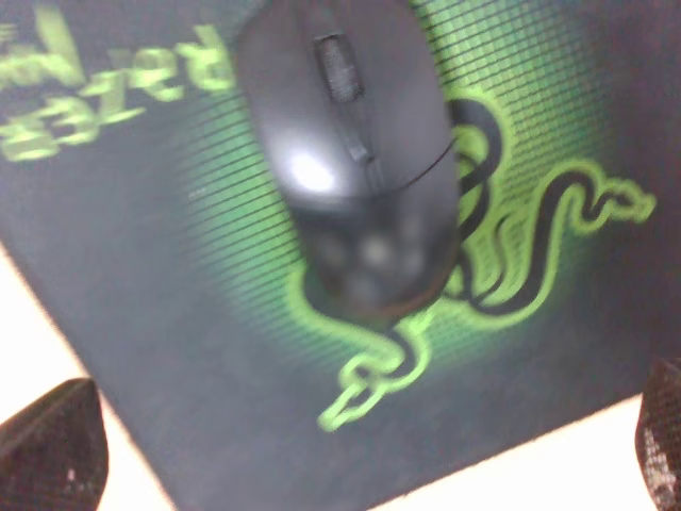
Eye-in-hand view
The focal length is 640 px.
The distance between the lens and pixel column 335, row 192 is 7.4 inches.
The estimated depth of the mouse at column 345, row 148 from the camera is 7.2 inches.
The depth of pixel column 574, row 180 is 9.3 inches.
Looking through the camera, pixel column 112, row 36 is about 7.5 inches away.
